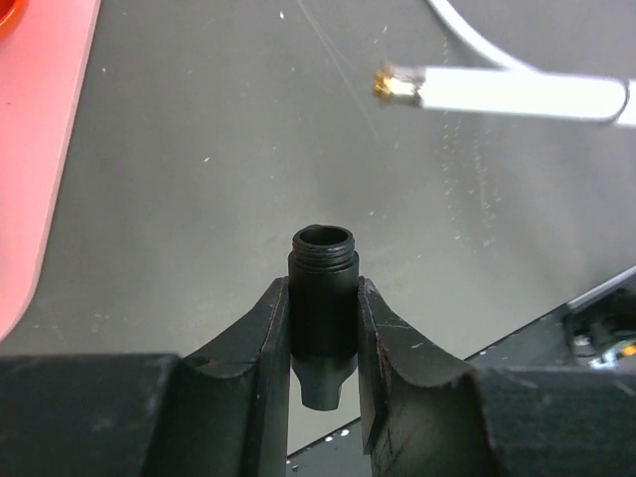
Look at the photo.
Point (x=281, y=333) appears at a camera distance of 10.0 centimeters.
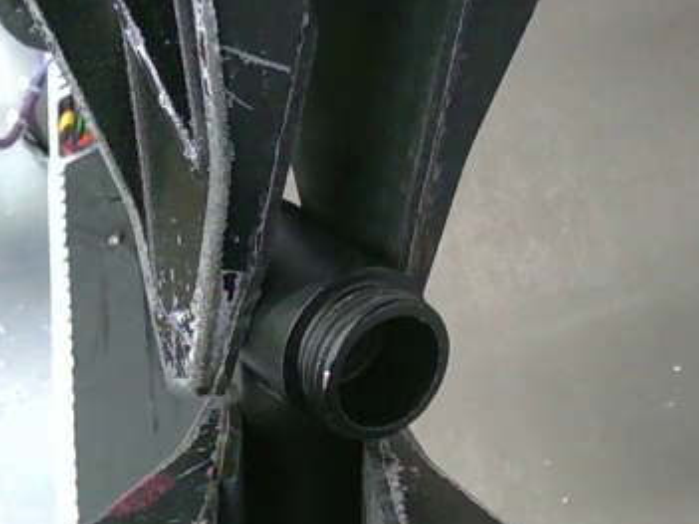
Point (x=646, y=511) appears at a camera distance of 31.3 centimeters.
